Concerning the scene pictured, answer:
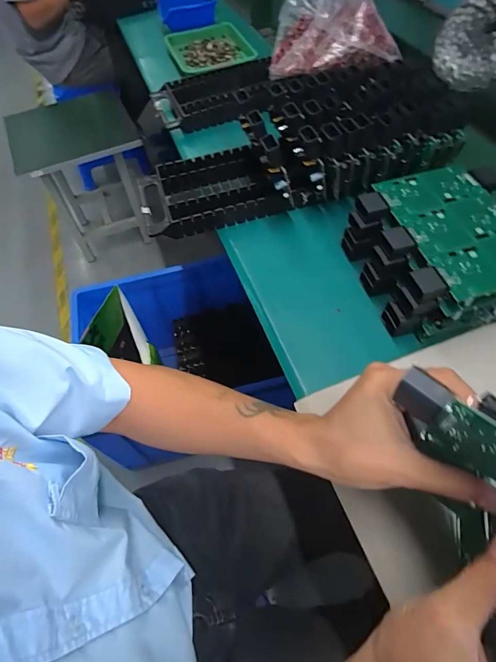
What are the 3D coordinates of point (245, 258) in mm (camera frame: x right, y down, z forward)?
(-4, -102, 514)

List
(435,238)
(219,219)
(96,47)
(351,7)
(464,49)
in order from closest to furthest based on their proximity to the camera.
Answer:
(435,238), (219,219), (464,49), (351,7), (96,47)

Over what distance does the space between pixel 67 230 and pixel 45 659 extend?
1570 mm

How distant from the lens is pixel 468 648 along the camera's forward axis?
197 mm

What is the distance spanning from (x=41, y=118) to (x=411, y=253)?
1376 millimetres

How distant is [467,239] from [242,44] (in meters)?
0.738

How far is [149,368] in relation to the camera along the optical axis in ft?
1.249

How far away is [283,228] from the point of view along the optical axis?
1.759 feet

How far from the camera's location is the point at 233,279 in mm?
1092

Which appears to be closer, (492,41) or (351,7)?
(492,41)

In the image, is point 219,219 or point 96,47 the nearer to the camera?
point 219,219

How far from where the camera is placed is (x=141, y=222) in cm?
146.8

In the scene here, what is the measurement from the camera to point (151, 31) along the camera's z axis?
91.0 centimetres

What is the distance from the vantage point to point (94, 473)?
1.158ft

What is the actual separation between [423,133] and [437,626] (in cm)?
52.2

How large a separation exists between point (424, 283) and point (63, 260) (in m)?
1.552

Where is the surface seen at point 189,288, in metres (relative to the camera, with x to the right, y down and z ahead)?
(-0.176, -0.127, 1.084)

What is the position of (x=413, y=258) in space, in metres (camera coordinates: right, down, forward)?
(0.182, -0.080, 0.407)

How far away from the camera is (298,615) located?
1.663 ft

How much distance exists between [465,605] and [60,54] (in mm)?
1898

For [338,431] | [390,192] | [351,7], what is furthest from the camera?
[351,7]

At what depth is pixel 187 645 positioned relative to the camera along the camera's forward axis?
35.8 centimetres
